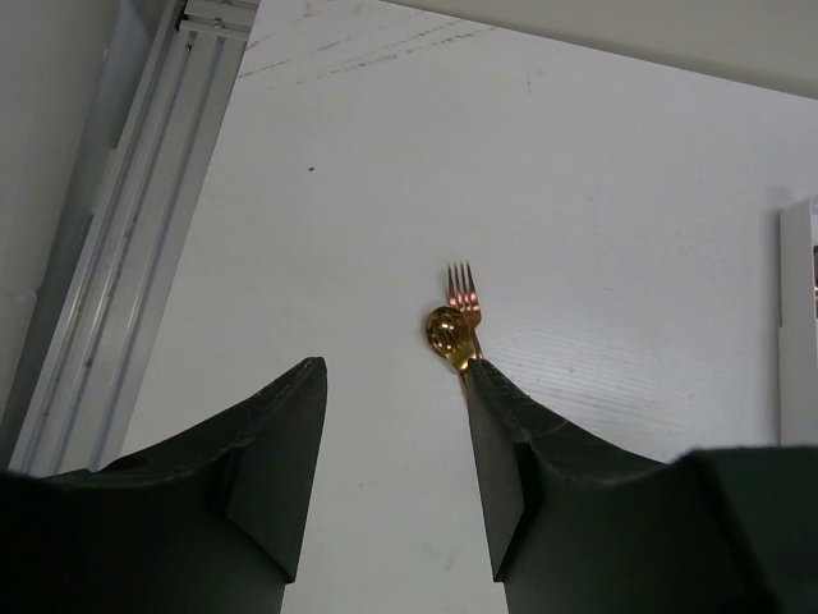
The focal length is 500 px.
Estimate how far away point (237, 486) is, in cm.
7.9
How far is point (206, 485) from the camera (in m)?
0.068
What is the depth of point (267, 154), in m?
0.478
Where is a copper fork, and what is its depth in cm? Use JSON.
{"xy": [462, 282], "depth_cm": 46.4}
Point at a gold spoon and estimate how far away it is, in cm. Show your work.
Pixel: (447, 326)
Edge pixels: (437, 353), (466, 321)
Apparent size = sqrt((466 - 437)^2 + (353 - 321)^2) = 43 px
Real size ≈ 3.9 cm
Depth = focal length * real size / apparent size = 500 * 3.9 / 43 = 45.3 cm
